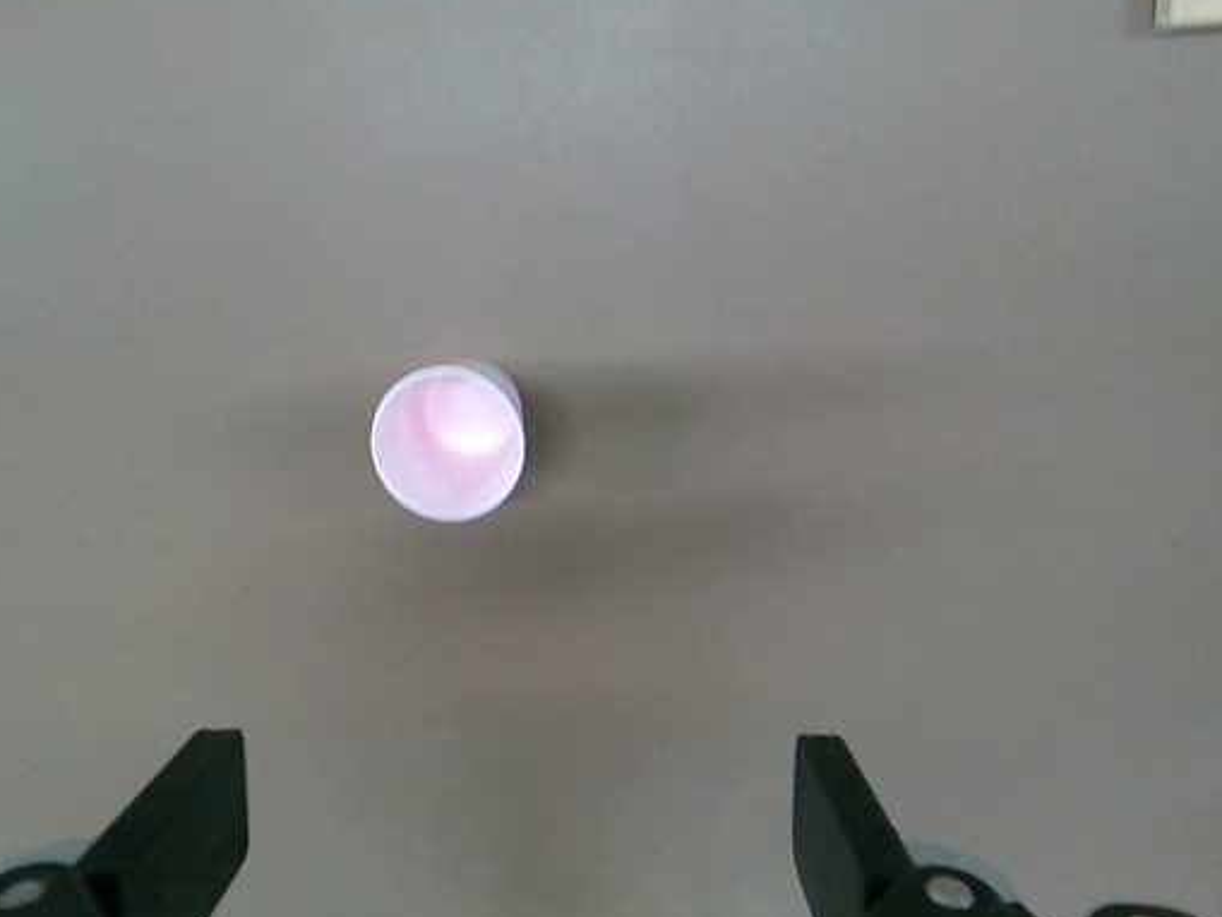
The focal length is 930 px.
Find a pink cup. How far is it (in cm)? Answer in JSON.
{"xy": [445, 440], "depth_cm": 53.2}
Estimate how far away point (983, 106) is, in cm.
49.1
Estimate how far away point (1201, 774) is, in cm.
57.6
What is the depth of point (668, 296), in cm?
51.6
